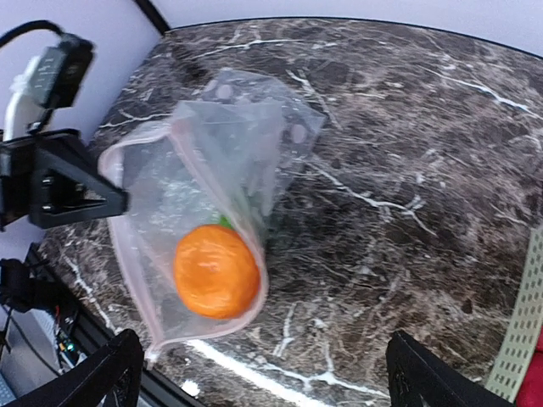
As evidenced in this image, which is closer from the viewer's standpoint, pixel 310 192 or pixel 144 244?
pixel 144 244

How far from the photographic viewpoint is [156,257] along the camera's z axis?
21.2 centimetres

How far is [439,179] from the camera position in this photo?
1.061ft

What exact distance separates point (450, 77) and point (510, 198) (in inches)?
8.45

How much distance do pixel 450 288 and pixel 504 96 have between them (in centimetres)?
31.5

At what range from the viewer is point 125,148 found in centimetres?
18.3

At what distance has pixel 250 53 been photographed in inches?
21.04

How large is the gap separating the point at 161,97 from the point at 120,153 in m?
0.464

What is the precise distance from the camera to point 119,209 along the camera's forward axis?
185mm

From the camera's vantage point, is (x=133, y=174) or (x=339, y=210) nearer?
(x=133, y=174)

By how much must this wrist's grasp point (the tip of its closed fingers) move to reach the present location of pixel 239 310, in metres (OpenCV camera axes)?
(-0.019, 0.031, 0.122)

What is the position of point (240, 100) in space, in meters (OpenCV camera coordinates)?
(-0.038, -0.168, 0.452)

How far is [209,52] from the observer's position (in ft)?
1.935

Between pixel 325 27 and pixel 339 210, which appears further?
pixel 325 27

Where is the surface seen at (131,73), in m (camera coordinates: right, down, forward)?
(-0.383, -0.380, 0.728)

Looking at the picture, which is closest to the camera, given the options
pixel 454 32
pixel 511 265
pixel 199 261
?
pixel 199 261

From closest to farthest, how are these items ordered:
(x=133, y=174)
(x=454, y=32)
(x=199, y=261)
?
(x=133, y=174)
(x=199, y=261)
(x=454, y=32)

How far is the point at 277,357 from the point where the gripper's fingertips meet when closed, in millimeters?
257

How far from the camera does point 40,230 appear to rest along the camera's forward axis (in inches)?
23.12

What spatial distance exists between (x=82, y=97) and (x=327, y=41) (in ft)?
1.994

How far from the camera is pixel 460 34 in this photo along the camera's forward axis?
1.302 ft

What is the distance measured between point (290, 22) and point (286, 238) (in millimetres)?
465

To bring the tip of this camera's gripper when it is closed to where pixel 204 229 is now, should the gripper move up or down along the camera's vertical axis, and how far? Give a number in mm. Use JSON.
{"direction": "up", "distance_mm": 31}

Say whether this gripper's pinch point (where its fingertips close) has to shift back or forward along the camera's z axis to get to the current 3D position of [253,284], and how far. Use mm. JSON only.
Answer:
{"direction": "forward", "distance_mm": 128}

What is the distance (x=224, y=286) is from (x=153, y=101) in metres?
0.520

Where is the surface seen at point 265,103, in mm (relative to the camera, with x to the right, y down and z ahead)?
(4, -156, 434)

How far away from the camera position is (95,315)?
1.400ft
